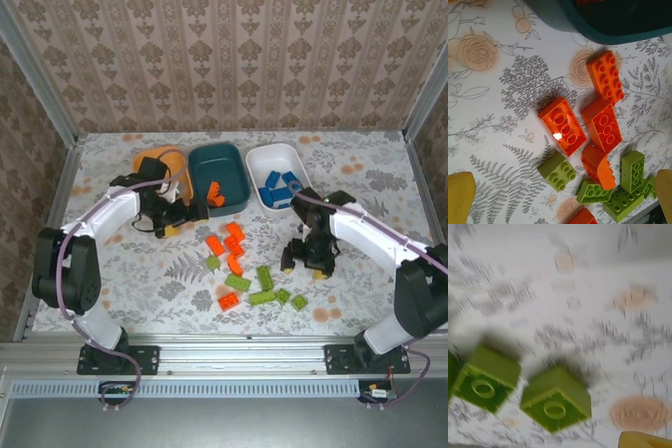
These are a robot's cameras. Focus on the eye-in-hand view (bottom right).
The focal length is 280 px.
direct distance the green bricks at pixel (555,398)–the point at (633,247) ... 9.2 cm
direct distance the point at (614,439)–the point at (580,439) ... 2.6 cm
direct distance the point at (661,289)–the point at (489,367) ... 9.9 cm
